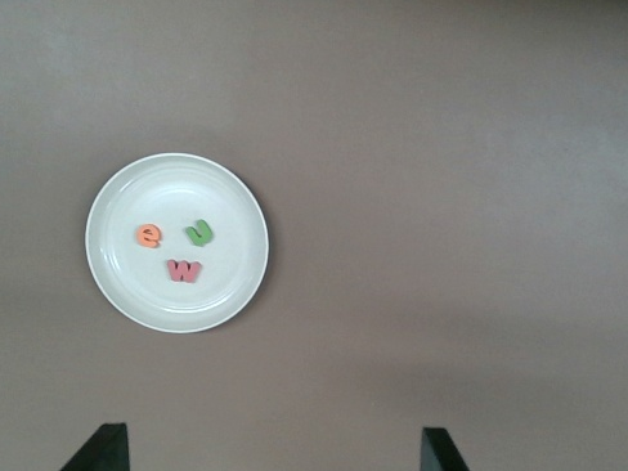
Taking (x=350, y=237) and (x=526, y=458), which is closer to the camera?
(x=350, y=237)

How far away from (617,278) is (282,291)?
399mm

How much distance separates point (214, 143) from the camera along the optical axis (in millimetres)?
554

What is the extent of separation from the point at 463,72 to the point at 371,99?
0.106m

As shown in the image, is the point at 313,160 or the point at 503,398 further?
the point at 503,398

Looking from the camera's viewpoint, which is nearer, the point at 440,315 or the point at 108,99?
the point at 108,99

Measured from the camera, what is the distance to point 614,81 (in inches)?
22.15

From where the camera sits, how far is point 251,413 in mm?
595

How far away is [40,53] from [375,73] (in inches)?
14.18

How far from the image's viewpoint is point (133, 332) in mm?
577

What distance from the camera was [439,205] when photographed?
572mm

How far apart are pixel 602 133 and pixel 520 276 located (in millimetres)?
186

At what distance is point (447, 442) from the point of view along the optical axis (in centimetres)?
13.4

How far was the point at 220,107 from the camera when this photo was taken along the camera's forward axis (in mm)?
549

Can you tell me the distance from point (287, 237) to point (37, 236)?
28.2 cm

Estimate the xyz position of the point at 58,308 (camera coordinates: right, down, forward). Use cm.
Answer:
(-29.6, 8.4, 57.0)

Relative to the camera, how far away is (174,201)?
0.555 m

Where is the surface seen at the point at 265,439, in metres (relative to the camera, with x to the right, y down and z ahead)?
(-0.059, 0.250, 0.599)

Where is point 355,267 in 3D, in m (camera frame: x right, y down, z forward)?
(0.048, 0.037, 0.577)

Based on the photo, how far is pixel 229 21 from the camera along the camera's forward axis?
0.539 meters

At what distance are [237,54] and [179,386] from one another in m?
0.386
